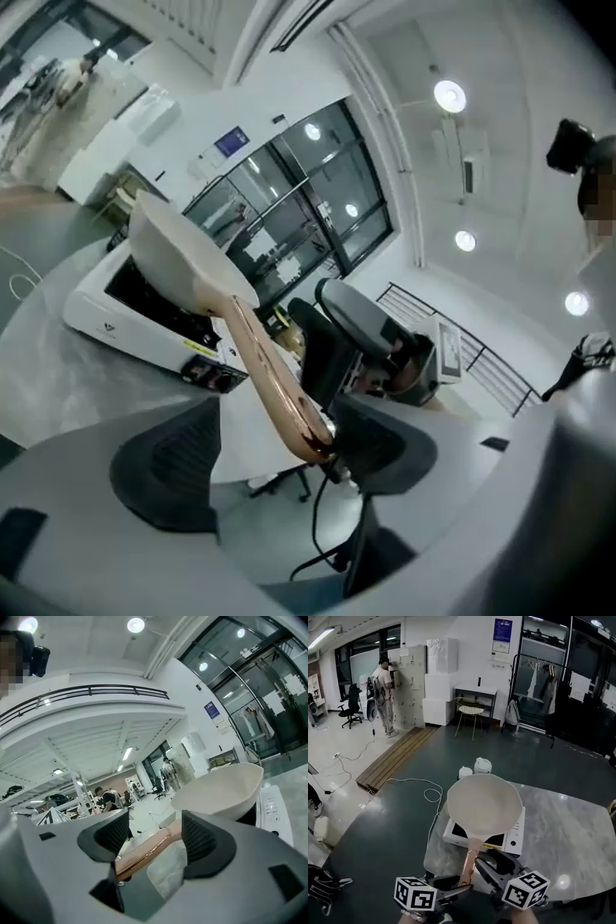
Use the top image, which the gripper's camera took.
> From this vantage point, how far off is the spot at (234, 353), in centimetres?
32.4 cm
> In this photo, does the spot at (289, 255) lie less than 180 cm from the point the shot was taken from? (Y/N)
N
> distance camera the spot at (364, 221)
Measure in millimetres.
4028 mm
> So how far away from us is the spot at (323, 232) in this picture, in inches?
140.5 in
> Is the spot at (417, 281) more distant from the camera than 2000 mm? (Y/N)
Y
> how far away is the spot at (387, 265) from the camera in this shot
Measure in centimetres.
468.5 cm
